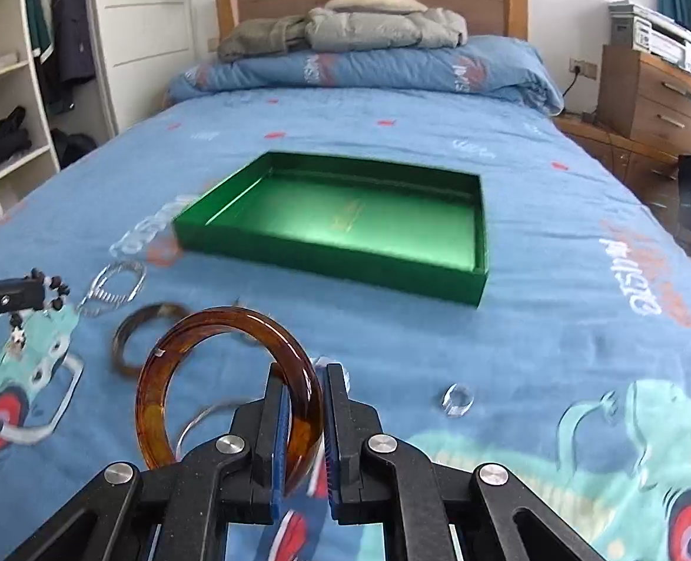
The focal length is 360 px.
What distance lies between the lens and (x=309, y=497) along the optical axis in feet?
0.569

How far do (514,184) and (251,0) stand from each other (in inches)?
68.57

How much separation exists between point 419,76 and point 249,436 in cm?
132.9

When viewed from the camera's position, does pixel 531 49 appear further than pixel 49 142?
Yes

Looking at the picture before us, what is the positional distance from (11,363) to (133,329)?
148mm

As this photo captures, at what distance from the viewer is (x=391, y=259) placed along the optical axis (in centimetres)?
28.7

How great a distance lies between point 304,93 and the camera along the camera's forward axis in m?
1.124

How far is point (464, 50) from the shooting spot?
1.108 m

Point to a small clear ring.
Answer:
[457, 399]

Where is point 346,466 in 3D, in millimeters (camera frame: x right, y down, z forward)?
(1, 39, 69)

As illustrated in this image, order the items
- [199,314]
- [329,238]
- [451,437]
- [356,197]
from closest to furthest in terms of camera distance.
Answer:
[199,314]
[451,437]
[329,238]
[356,197]

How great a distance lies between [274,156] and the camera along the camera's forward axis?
0.496 metres

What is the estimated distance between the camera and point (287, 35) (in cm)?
114.8

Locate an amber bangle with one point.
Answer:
(203, 342)

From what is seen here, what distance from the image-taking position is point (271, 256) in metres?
0.320

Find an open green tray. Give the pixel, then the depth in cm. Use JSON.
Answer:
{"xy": [344, 224], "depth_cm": 38.7}

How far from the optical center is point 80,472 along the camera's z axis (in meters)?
0.168

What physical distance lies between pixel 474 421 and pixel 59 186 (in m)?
0.849

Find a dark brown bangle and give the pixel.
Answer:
[144,333]

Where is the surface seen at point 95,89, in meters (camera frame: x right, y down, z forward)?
(-1.080, -0.861, 1.156)

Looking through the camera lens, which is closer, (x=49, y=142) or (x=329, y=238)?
(x=329, y=238)
